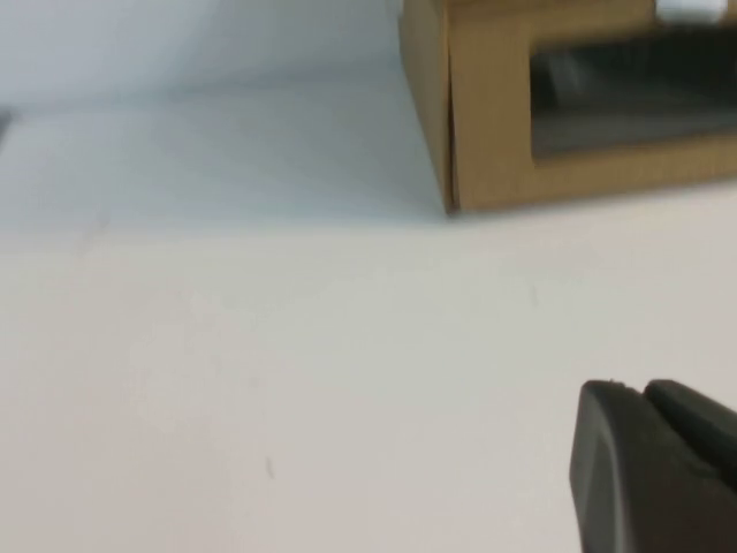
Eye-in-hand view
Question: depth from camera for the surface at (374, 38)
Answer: 68.5 centimeters, roughly.

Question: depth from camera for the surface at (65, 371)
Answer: 36.1 centimeters, roughly.

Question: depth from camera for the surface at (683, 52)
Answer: 39.6 centimeters, roughly.

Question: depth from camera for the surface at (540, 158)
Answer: 42.0 centimeters, roughly.

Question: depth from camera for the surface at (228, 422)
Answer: 31.7 centimeters, roughly.

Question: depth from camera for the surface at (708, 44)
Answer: 39.4 centimeters, roughly.

